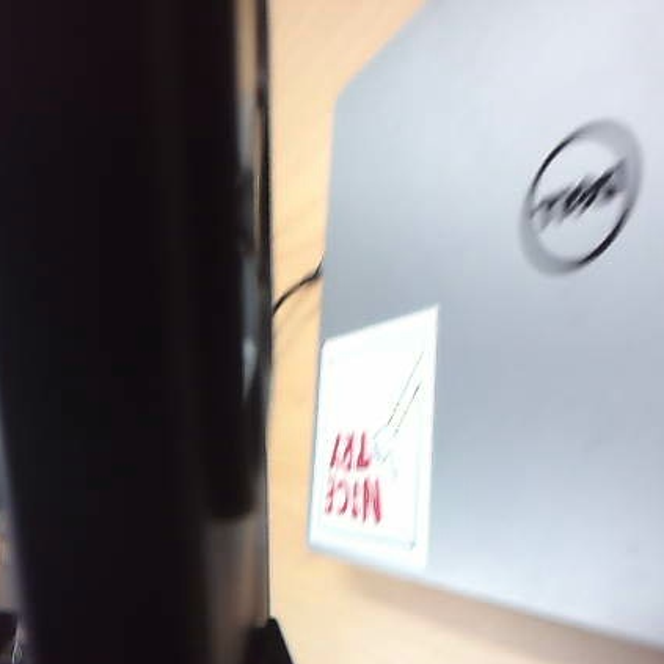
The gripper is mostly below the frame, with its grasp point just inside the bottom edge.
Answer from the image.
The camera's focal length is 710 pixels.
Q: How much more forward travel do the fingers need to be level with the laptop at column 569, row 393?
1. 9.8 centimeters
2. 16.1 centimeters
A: 1. 9.8 centimeters
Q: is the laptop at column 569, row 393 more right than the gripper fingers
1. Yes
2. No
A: 1. Yes
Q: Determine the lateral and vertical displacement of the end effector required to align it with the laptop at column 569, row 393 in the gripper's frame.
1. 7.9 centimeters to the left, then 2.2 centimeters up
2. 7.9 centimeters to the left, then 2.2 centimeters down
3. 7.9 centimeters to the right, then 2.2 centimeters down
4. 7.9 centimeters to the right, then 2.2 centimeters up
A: 3. 7.9 centimeters to the right, then 2.2 centimeters down
